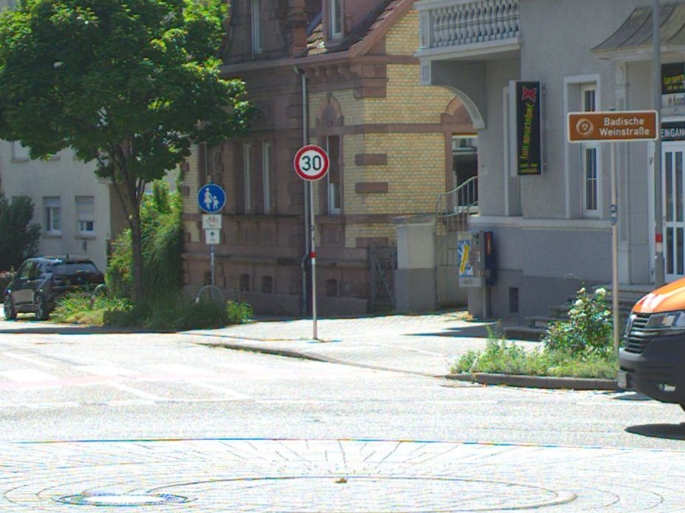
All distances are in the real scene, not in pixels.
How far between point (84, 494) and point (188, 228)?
49.3 metres

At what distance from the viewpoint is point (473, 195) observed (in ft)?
176

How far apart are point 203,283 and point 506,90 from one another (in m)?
18.2

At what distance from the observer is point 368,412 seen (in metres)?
22.8

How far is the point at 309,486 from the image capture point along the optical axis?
14.8 metres

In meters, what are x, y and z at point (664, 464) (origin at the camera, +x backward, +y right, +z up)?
(-17.07, 2.19, -1.41)

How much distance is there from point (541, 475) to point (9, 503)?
3.75 meters

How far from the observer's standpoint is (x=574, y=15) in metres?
41.9

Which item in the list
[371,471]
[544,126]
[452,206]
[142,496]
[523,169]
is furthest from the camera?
[452,206]

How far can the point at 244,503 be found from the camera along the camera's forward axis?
44.9ft

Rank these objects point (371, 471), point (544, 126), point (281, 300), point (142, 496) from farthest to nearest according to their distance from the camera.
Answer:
point (281, 300) > point (544, 126) > point (371, 471) > point (142, 496)

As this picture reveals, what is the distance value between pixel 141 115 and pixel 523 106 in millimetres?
11568

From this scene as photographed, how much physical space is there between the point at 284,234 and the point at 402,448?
39574 mm

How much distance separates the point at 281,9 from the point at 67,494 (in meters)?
44.7

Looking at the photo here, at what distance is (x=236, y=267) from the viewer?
61.2 m

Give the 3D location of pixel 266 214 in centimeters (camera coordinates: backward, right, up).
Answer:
(-5826, -174, 96)

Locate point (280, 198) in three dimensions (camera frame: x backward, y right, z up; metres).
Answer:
(-57.90, -1.42, 1.31)

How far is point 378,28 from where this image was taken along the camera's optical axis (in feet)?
177

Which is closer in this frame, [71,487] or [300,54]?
[71,487]

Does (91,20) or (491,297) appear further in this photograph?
(91,20)

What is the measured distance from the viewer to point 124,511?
13.3 metres

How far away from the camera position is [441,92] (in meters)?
53.3

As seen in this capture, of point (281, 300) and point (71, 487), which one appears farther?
point (281, 300)
